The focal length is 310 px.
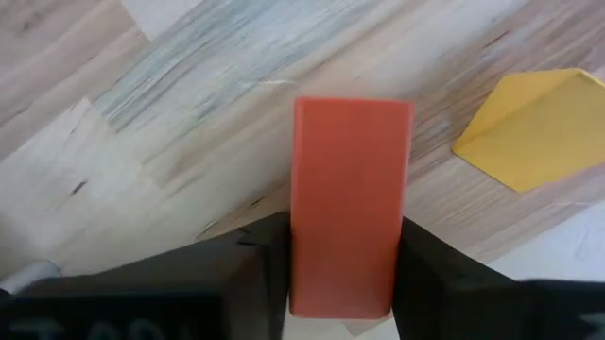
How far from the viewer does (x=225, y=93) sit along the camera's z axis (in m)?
0.11

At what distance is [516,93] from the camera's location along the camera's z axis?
0.10m

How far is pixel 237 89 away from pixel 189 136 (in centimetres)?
2.5

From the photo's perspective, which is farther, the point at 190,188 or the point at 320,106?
the point at 190,188

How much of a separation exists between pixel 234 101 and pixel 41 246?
97mm

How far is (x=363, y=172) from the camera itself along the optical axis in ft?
0.27

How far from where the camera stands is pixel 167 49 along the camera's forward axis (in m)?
0.10

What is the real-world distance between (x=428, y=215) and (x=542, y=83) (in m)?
0.06

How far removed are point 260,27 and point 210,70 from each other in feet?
0.07

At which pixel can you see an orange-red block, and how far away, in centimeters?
(349, 204), 8.6 centimeters

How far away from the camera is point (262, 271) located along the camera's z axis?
64mm

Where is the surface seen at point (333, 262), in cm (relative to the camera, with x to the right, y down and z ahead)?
(0.8, 2.6, 8.8)

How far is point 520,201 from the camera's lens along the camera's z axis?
0.12 meters

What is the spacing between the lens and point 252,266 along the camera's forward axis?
5.9 centimetres

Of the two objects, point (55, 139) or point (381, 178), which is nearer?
point (381, 178)

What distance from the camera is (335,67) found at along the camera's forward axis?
4.17 inches

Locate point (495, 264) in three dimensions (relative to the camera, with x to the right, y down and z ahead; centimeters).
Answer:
(8.0, 3.9, 12.7)
